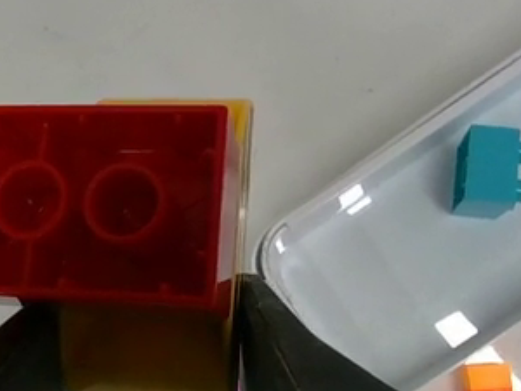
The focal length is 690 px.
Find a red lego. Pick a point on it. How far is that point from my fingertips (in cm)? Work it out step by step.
Where the fingertips would meet: pixel (158, 292), depth: about 14.9 cm
Red lego: pixel (30, 202), depth: about 11.3 cm
Ahead = object depth - fingertip depth = 11.3 - 14.9 = -3.6 cm
Right of the fingertips: about -2.0 cm
Down from the fingertips: about -1.9 cm
Total distance = sqrt(ahead^2 + right^2 + down^2) = sqrt((-3.6)^2 + (-2.0)^2 + (-1.9)^2) = 4.5 cm
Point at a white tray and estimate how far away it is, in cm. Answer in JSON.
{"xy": [408, 285], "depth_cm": 29.7}
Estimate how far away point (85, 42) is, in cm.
37.0
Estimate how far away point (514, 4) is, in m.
0.317
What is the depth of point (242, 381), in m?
0.123
